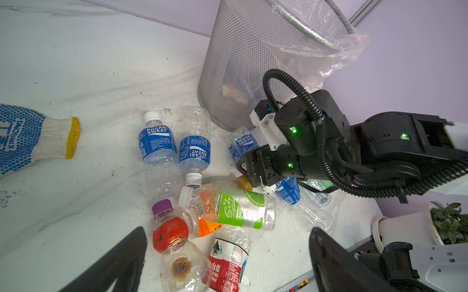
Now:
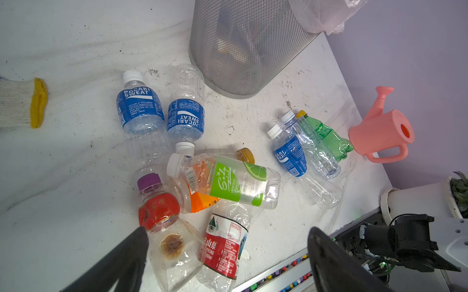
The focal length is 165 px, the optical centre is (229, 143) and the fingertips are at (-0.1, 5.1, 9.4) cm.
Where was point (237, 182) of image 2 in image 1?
[240, 210]
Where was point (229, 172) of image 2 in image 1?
[233, 201]
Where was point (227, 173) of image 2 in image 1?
[231, 202]
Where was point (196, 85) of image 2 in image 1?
[203, 122]
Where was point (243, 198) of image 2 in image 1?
[246, 223]
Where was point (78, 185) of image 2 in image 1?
[99, 209]
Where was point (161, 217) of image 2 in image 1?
[173, 240]
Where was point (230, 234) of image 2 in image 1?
[233, 257]
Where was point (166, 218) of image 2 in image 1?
[177, 241]
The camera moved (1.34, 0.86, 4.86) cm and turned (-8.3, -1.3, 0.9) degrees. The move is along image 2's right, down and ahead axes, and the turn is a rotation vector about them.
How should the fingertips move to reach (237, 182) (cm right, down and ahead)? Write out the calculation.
Same point in image 1: (240, 210)
Lens distortion: small
Corrected for the turn = (240, 210) rotated by (8.3, 1.3, -0.9) degrees = (244, 183)
Shift in x = 244 - 237 = 7 px, too small to triangulate
Depth by eye ≈ 22.3 cm
Right of the camera ≈ 1.0 cm
Down from the camera ≈ 5.0 cm
Offset = (right, down, depth) - fingertips = (1.0, 5.0, 22.3) - (-0.1, 5.1, 9.4) = (1.1, -0.1, 12.9) cm
Between the fingers? no
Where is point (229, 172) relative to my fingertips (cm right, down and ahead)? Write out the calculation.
Same point in image 1: (233, 201)
Lens distortion: small
Corrected for the turn = (233, 201) rotated by (8.3, 1.3, -0.9) degrees = (237, 175)
Shift in x = 237 - 229 = 8 px, too small to triangulate
Depth by eye ≈ 22.5 cm
Right of the camera ≈ -0.1 cm
Down from the camera ≈ 3.7 cm
Offset = (right, down, depth) - fingertips = (-0.1, 3.7, 22.5) - (-0.1, 5.1, 9.4) = (0.0, -1.4, 13.1) cm
Between the fingers? no
